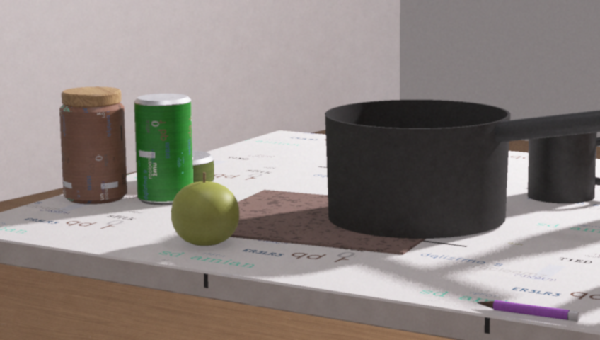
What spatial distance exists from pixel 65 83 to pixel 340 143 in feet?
12.717

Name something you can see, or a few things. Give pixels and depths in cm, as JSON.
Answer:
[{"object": "pot", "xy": [427, 164], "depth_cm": 139.1}, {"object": "can", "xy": [163, 146], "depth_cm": 156.8}]

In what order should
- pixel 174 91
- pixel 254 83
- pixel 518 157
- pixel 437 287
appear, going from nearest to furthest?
pixel 437 287 → pixel 518 157 → pixel 174 91 → pixel 254 83

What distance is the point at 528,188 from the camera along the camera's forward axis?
5.255 feet

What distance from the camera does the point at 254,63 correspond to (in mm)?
6004

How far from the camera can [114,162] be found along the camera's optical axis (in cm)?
159.0

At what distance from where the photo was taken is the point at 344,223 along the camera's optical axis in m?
1.450

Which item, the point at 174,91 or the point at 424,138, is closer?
the point at 424,138

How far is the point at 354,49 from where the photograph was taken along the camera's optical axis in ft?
21.497

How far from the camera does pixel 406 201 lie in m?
1.401

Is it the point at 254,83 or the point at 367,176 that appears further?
the point at 254,83

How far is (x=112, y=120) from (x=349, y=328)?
2014 millimetres

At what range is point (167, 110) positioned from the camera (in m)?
1.560

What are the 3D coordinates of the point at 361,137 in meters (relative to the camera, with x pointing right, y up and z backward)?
(0.063, 0.033, -1.408)

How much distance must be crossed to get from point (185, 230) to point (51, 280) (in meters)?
2.681

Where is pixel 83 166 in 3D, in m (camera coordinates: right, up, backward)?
(-0.250, 0.004, -1.580)

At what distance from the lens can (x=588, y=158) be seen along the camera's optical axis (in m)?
1.569

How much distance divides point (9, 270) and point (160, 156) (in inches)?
103.82
